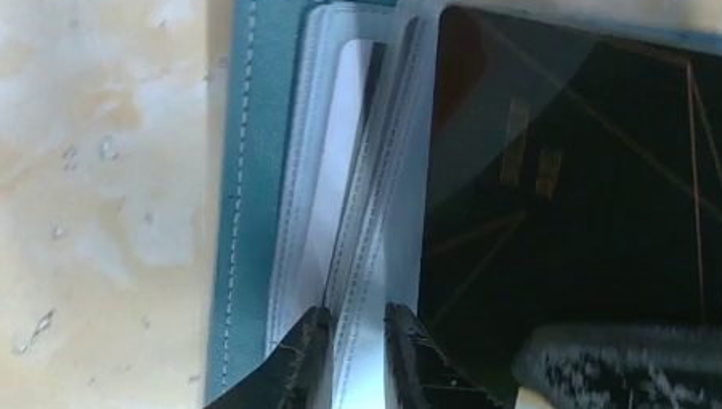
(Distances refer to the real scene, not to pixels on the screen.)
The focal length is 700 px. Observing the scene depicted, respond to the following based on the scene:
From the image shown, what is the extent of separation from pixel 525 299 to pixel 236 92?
0.07 m

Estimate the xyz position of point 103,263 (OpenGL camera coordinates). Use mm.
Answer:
(-52, -12, -138)

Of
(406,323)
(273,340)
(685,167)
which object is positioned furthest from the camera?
(273,340)

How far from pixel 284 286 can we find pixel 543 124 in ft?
0.23

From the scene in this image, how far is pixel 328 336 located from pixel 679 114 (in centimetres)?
7.6

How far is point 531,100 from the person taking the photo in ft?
0.35

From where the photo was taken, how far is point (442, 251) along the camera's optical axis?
125mm

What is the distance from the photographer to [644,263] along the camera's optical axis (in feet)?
0.36

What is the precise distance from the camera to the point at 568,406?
0.388 ft

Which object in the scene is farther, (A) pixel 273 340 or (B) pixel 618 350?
(A) pixel 273 340

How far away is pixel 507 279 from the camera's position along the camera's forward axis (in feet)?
0.40

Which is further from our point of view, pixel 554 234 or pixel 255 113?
pixel 255 113

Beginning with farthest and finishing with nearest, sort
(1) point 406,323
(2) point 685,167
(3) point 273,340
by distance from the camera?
1. (3) point 273,340
2. (1) point 406,323
3. (2) point 685,167

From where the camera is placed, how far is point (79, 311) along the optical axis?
0.14 m

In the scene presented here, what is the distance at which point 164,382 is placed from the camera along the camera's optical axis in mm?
150

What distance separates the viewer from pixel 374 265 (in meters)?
0.15

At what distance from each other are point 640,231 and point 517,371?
1.35 inches

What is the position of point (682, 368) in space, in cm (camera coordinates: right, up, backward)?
(4.8, -2.4, -10.2)

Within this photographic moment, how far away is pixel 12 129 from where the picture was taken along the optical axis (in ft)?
0.41

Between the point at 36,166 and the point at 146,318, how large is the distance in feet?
0.12

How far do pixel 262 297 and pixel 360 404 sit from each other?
1.41 inches

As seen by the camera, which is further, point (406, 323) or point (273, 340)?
point (273, 340)

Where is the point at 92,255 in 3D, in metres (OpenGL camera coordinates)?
(-0.054, -0.010, -0.137)
